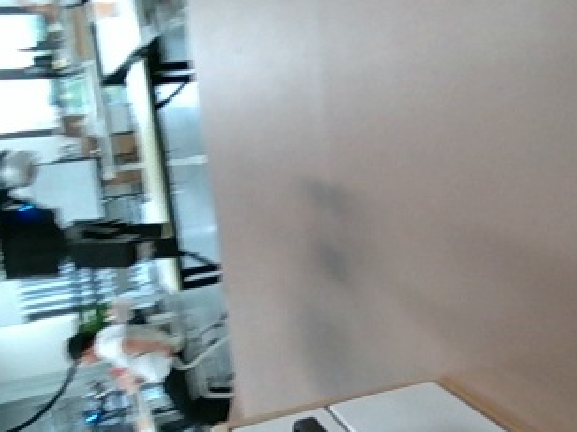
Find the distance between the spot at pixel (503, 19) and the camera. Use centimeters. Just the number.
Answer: 47
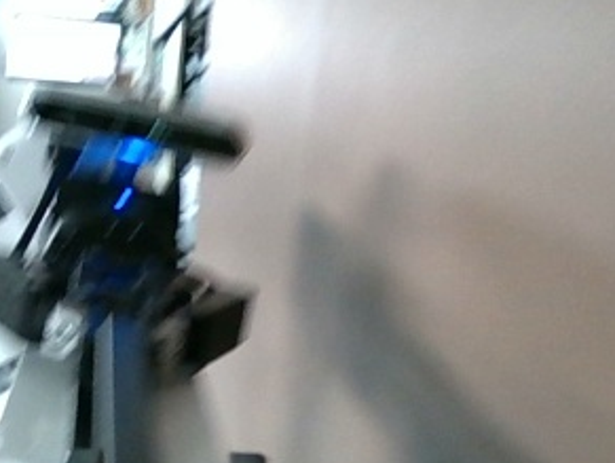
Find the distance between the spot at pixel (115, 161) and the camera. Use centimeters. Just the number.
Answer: 34
